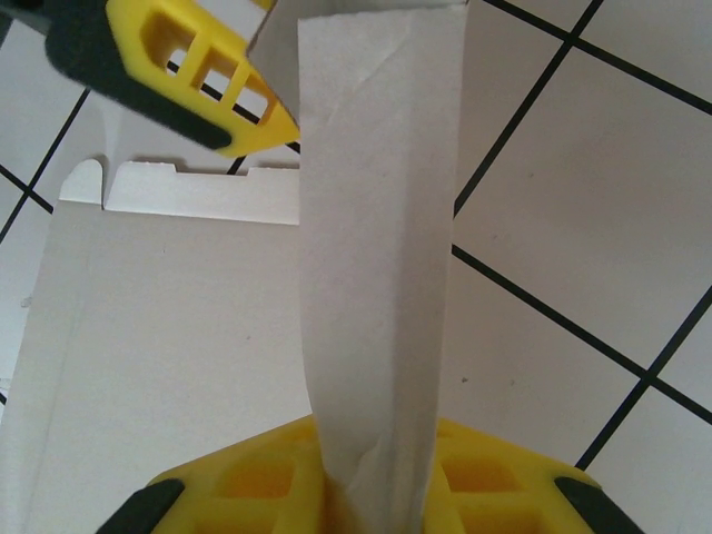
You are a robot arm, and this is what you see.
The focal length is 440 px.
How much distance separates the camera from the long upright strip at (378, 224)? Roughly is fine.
58 millimeters

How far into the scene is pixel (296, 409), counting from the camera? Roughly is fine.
201 millimeters

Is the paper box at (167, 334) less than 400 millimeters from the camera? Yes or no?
yes

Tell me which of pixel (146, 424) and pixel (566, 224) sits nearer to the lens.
pixel (566, 224)

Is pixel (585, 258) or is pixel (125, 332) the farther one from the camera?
pixel (125, 332)

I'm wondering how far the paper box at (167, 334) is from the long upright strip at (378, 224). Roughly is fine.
190 millimeters

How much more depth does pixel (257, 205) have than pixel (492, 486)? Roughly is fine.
140 millimeters

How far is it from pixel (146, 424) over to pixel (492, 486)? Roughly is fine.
198 millimeters

